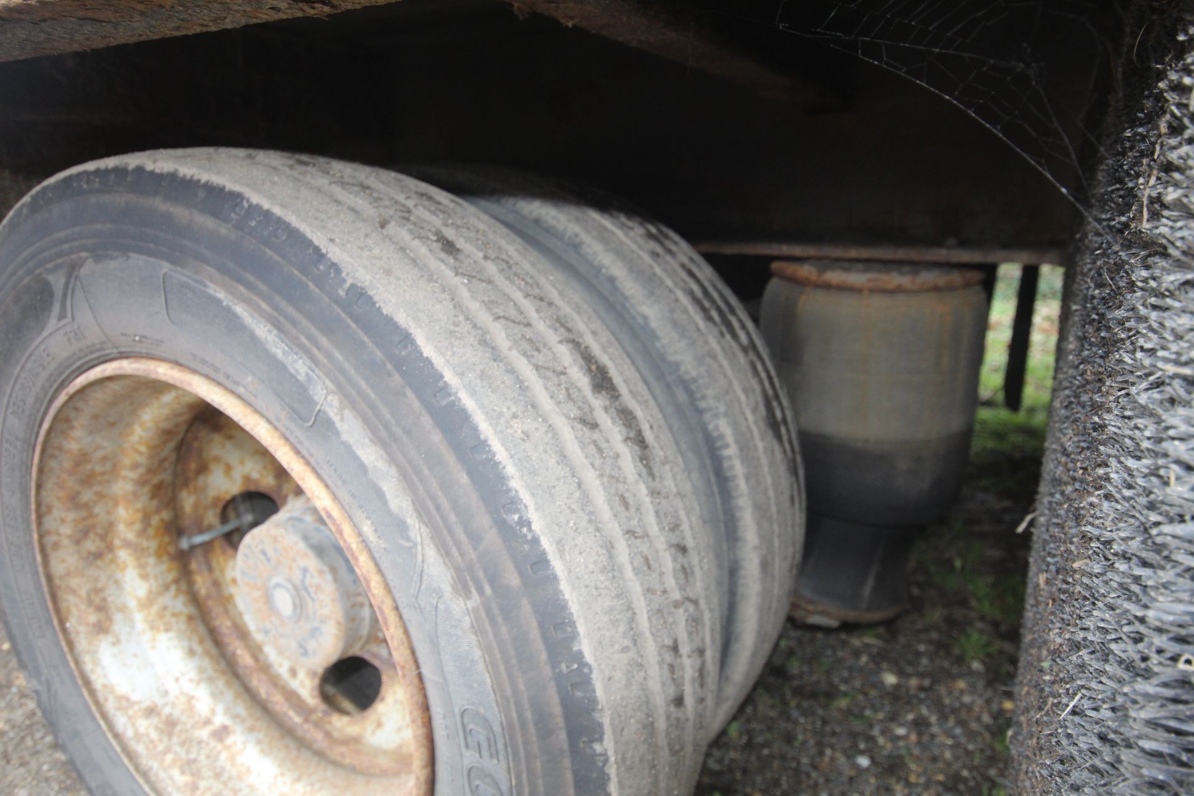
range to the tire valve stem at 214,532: 1058 mm
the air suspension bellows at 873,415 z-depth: 1187 mm
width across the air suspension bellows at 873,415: 220 mm
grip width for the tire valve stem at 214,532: 12 mm
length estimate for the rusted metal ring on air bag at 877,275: 251 mm
